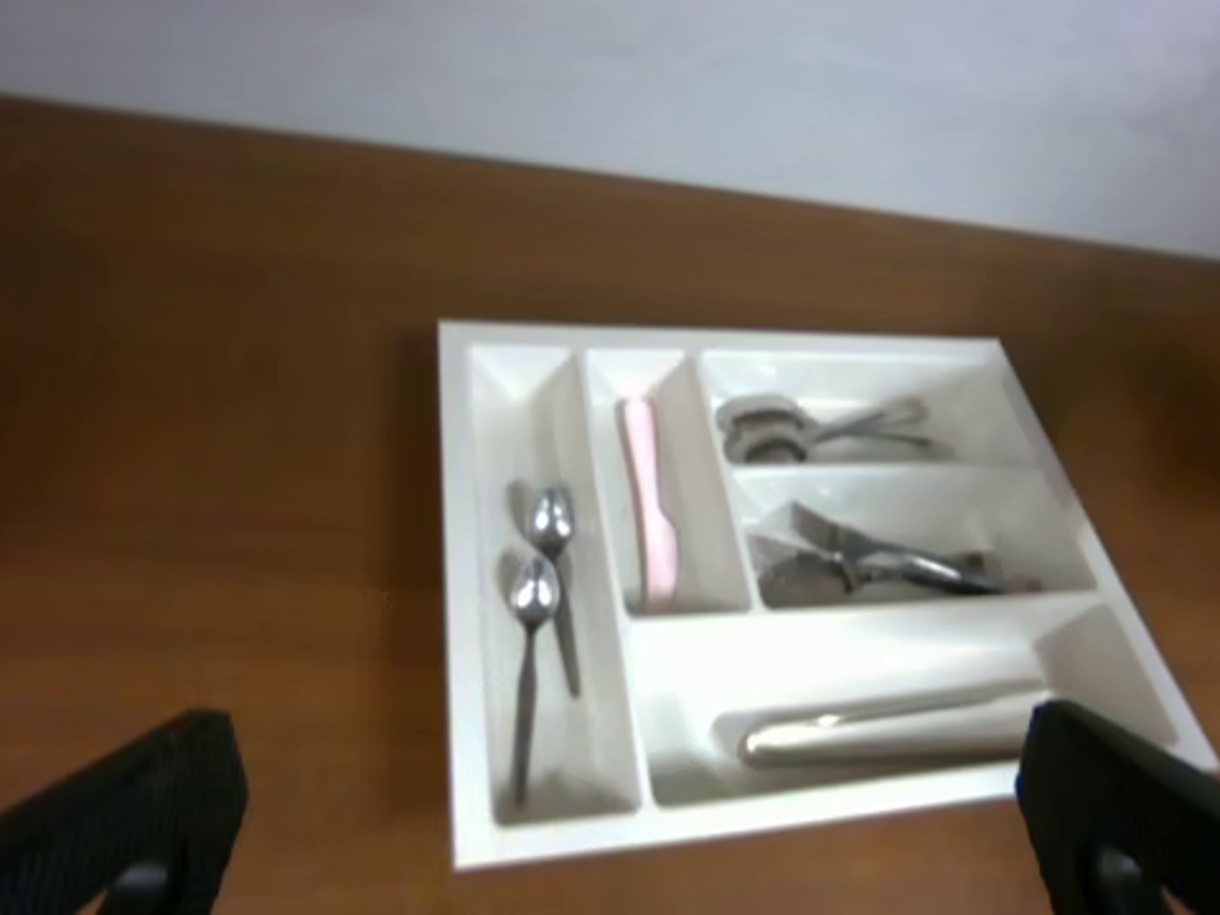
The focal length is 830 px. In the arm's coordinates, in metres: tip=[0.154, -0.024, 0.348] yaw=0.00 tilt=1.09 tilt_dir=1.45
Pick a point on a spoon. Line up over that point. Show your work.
Spoon: at (537, 588)
Spot straight below the gripper: below the picture
Gap right in the picture ≈ 0.016 m
Gap up in the picture ≈ 0.184 m
Picture right, in the arm's axes = (cos(yaw), sin(yaw)) = (cos(0.00), sin(0.00)) = (1.000, 0.000)
Picture up, in the arm's axes = (-sin(yaw), cos(yaw)) = (0.000, 1.000)
Move = gap right × picture right + gap up × picture up = 0.016 × (1.000, 0.000) + 0.184 × (0.000, 1.000) = (0.016, 0.184) m
Target = tip + move = (0.154, -0.024) + (0.016, 0.184) = (0.170, 0.160) m
Length of the move = √(0.016² + 0.184²) = 0.185 m
Lined up already (within 0.02 m)? 0.185 ≥ 0.02, so no
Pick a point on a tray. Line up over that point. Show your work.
Tray: at (705, 664)
Spot straight below the gripper: below the picture
Gap right in the picture ≈ 0.114 m
Gap up in the picture ≈ 0.150 m
Picture right, in the arm's axes = (cos(yaw), sin(yaw)) = (cos(0.00), sin(0.00)) = (1.000, 0.000)
Picture up, in the arm's axes = (-sin(yaw), cos(yaw)) = (0.000, 1.000)
Move = gap right × picture right + gap up × picture up = 0.114 × (1.000, 0.000) + 0.150 × (0.000, 1.000) = (0.114, 0.150) m
Target = tip + move = (0.154, -0.024) + (0.114, 0.150) = (0.268, 0.126) m
Length of the move = √(0.114² + 0.150²) = 0.188 m
Lined up already (within 0.02 m)? 0.188 ≥ 0.02, so no
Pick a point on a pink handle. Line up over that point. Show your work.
Pink handle: at (662, 573)
Spot straight below the gripper: below the picture
Gap right in the picture ≈ 0.095 m
Gap up in the picture ≈ 0.215 m
Picture right, in the arm's axes = (cos(yaw), sin(yaw)) = (cos(0.00), sin(0.00)) = (1.000, 0.000)
Picture up, in the arm's axes = (-sin(yaw), cos(yaw)) = (0.000, 1.000)
Move = gap right × picture right + gap up × picture up = 0.095 × (1.000, 0.000) + 0.215 × (0.000, 1.000) = (0.095, 0.215) m
Target = tip + move = (0.154, -0.024) + (0.095, 0.215) = (0.249, 0.191) m
Length of the move = √(0.095² + 0.215²) = 0.235 m
Lined up already (within 0.02 m)? 0.235 ≥ 0.02, so no
